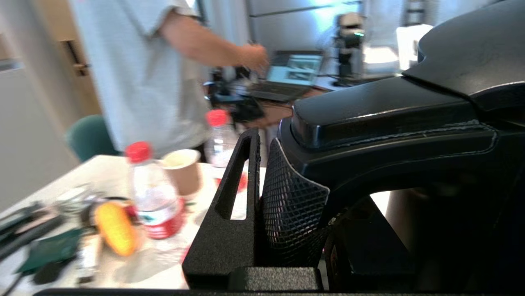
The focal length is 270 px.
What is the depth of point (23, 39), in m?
1.696
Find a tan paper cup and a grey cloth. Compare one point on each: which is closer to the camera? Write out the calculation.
Tan paper cup: pixel (179, 161), depth ≈ 59.3 cm
Grey cloth: pixel (154, 104), depth ≈ 79.2 cm
Comparison: 59.3 < 79.2
Answer: tan paper cup
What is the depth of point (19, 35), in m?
1.675
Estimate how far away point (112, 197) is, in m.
0.646
